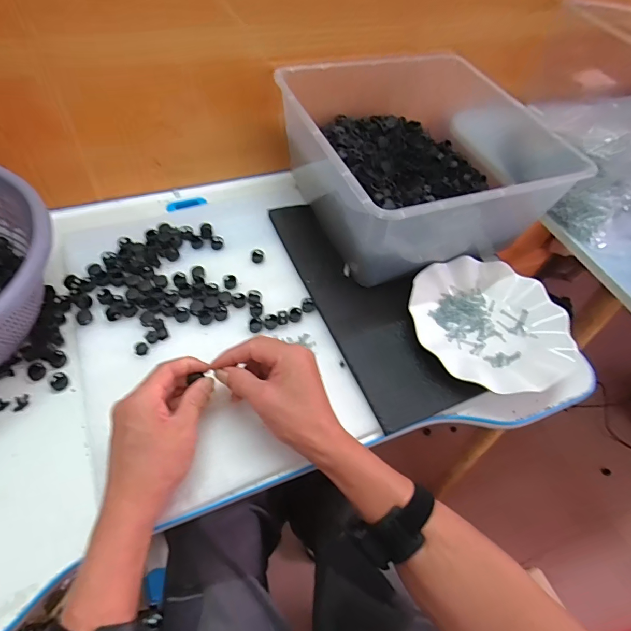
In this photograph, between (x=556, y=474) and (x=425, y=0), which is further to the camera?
(x=556, y=474)

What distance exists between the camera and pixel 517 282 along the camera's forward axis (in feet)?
1.707

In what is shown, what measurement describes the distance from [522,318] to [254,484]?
1.201ft

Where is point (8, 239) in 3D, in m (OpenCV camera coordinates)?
(-0.366, -0.091, 0.489)

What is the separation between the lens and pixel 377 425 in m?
0.425

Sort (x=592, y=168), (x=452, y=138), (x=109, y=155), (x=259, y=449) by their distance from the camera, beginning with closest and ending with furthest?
1. (x=259, y=449)
2. (x=592, y=168)
3. (x=109, y=155)
4. (x=452, y=138)

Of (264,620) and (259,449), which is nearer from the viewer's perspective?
(259,449)

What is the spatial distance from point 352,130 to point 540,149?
0.252 m

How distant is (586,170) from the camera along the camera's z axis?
472mm

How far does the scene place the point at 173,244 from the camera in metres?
0.526

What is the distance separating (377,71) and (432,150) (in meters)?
0.136

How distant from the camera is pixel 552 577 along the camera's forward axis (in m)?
1.096

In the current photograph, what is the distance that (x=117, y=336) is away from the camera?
45.1 cm

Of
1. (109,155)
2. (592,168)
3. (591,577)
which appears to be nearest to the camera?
(592,168)

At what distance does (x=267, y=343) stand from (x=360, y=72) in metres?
0.416

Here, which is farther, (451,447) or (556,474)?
(556,474)

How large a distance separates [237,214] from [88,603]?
445 millimetres

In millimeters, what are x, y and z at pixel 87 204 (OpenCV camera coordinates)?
(-321, -156, 578)

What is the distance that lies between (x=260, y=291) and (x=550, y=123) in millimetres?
892

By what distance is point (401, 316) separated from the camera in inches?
19.15

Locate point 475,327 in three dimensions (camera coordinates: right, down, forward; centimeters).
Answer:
(19.2, 1.4, 49.3)

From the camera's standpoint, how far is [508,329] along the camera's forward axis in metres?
0.494

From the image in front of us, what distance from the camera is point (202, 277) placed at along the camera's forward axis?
0.505 metres
